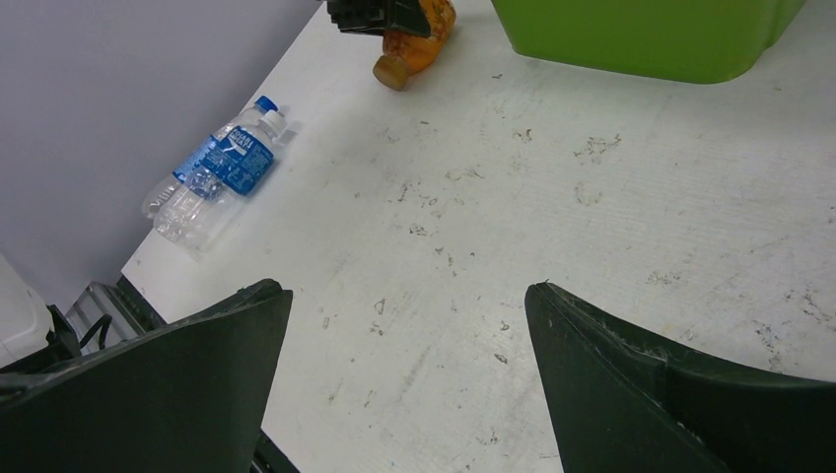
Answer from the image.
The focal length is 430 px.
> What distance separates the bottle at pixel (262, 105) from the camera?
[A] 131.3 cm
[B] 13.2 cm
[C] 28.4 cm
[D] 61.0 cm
[D] 61.0 cm
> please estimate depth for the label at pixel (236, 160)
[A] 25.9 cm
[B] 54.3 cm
[B] 54.3 cm
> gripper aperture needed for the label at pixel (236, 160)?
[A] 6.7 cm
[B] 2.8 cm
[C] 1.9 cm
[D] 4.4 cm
[A] 6.7 cm
